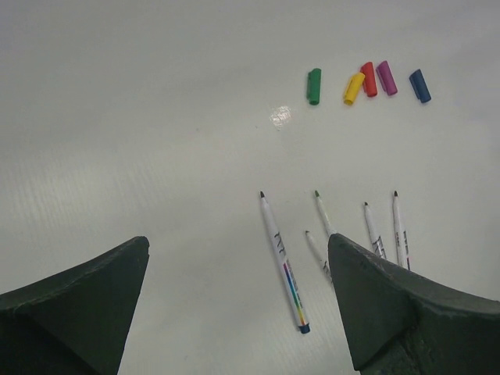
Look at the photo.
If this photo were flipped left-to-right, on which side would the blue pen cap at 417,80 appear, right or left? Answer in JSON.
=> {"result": "left"}
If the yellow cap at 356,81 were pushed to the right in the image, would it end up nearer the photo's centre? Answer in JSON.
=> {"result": "no"}
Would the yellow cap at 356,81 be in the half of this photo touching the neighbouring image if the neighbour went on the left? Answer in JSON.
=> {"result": "no"}
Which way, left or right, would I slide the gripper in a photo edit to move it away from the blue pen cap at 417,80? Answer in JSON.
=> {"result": "left"}
